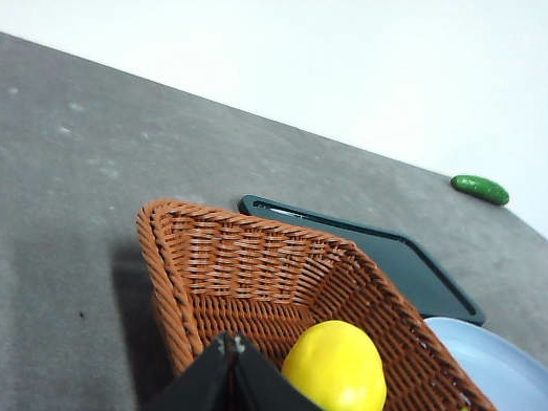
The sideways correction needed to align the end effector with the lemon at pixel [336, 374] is 5.3 centimetres to the right.
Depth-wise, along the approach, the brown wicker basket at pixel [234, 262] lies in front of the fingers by 20.8 centimetres.
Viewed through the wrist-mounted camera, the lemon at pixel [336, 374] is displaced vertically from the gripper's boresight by 7.0 centimetres down.
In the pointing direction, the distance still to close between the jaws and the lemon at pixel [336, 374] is 8.7 centimetres.
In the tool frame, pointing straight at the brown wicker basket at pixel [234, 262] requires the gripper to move down.
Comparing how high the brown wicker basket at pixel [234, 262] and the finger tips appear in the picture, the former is higher.
